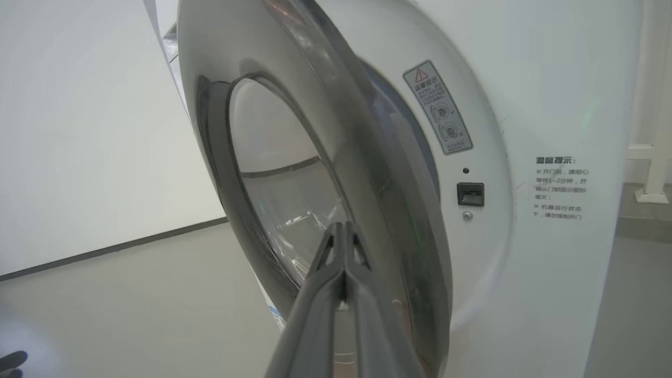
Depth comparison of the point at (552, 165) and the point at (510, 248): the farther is the point at (510, 248).
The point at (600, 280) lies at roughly 19 cm from the camera.
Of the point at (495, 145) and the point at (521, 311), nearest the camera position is the point at (495, 145).
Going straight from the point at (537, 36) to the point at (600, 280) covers 18 cm.
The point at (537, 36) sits 16 cm from the camera.
